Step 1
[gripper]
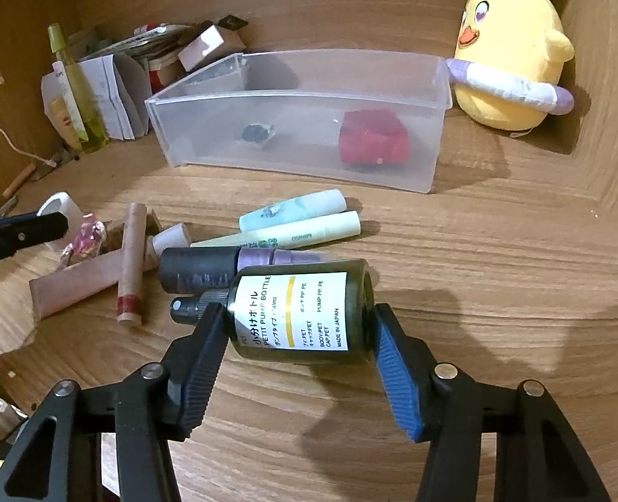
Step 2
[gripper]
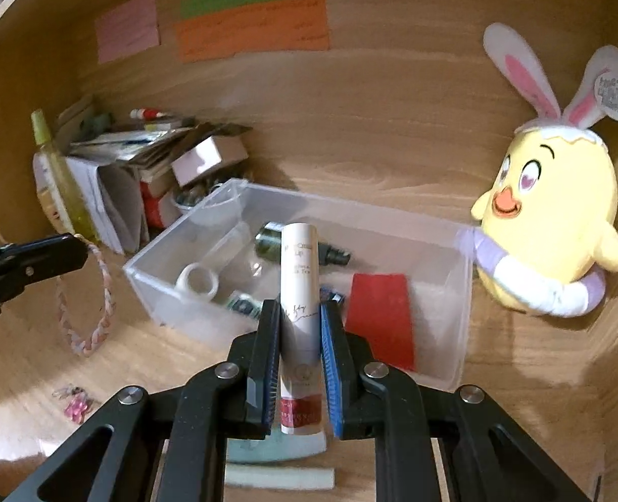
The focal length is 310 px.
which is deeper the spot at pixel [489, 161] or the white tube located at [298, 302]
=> the spot at pixel [489, 161]
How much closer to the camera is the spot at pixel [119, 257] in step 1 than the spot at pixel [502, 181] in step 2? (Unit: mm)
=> 56 millimeters
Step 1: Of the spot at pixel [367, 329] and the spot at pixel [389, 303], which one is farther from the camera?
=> the spot at pixel [389, 303]
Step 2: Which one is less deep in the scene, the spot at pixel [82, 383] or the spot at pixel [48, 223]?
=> the spot at pixel [82, 383]
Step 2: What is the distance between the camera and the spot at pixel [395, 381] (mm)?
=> 74 millimeters
